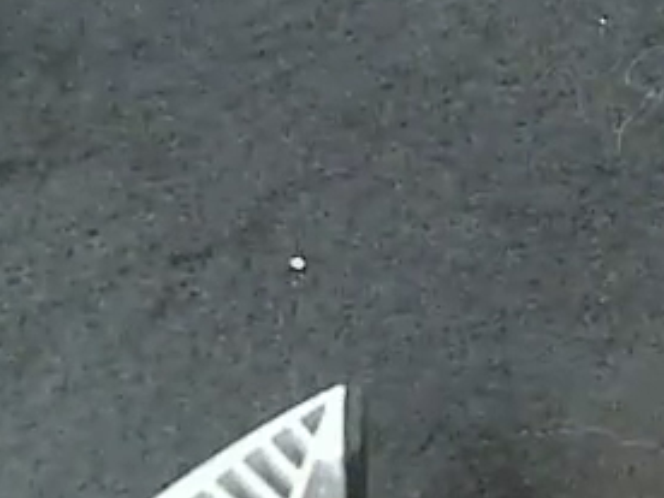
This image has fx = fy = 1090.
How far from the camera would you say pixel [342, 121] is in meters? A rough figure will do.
0.17
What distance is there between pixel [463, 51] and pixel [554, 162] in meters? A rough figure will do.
0.02
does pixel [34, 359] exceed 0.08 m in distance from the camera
Yes.
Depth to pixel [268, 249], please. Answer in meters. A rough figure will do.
0.17
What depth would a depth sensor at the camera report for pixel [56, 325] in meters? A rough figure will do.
0.17
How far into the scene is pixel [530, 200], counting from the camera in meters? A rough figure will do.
0.17
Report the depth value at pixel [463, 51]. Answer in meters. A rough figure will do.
0.18
